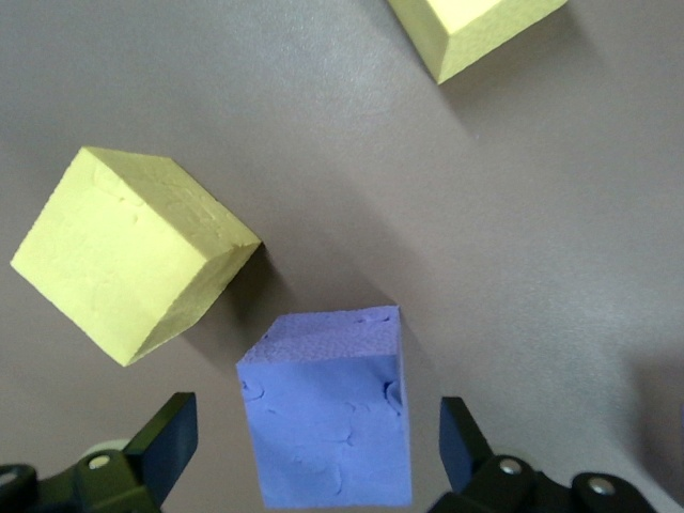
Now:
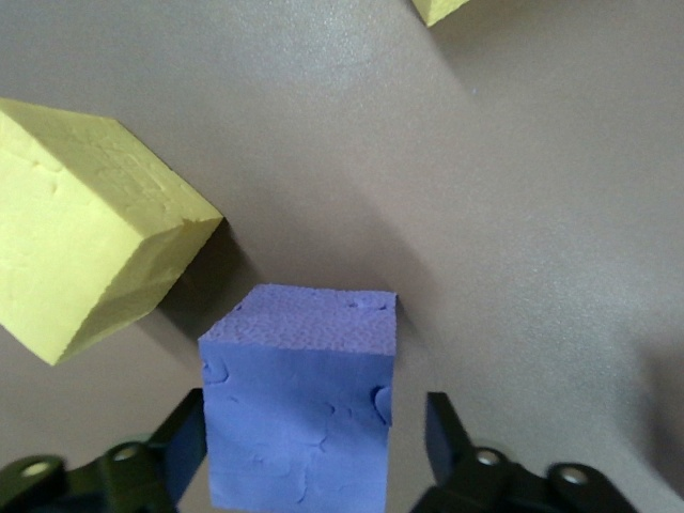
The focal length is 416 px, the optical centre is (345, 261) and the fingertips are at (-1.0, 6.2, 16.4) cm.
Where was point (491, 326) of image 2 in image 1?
[494, 338]
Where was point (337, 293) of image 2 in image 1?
[347, 313]
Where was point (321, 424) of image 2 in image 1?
[346, 422]
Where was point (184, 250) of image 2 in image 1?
[229, 270]
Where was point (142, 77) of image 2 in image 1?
[195, 123]
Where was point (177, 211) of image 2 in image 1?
[227, 237]
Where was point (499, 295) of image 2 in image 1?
[501, 310]
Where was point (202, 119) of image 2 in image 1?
[245, 158]
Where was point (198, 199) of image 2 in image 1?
[241, 226]
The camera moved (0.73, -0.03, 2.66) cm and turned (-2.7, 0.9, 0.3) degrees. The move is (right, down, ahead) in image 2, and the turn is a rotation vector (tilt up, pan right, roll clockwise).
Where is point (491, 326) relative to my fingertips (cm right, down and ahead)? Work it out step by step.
In image 1: (494, 338)
Lens distortion: small
Corrected for the turn = (494, 338) rotated by (2.7, -0.9, -0.3) degrees = (486, 317)
Disparity in y = 317 - 326 = -9 px, too small to triangulate
Estimated depth: about 17.4 cm
Right of the camera = (x - centre x) * depth / focal length = (491 - 345) * 17.4 / 416 = 6.1 cm
Down from the camera = (y - centre y) * depth / focal length = (326 - 261) * 17.4 / 416 = 2.7 cm
From the fingertips = (right, down, depth) - fingertips = (6.1, 2.7, 17.4) - (-1.0, 6.2, 16.4) = (7.1, -3.5, 1.0) cm
Between the fingers? no
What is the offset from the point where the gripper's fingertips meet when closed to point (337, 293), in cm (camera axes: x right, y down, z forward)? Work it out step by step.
In image 1: (347, 313)
Lens distortion: small
Corrected for the turn = (347, 313) rotated by (2.7, -0.9, -0.3) degrees = (341, 293)
Disparity in x = 341 - 337 = 4 px, too small to triangulate
Estimated depth: about 17.2 cm
Right of the camera = (x - centre x) * depth / focal length = (337 - 345) * 17.2 / 416 = -0.3 cm
Down from the camera = (y - centre y) * depth / focal length = (293 - 261) * 17.2 / 416 = 1.3 cm
From the fingertips = (right, down, depth) - fingertips = (-0.3, 1.3, 17.2) - (-1.0, 6.2, 16.4) = (0.7, -4.9, 0.8) cm
Between the fingers? no
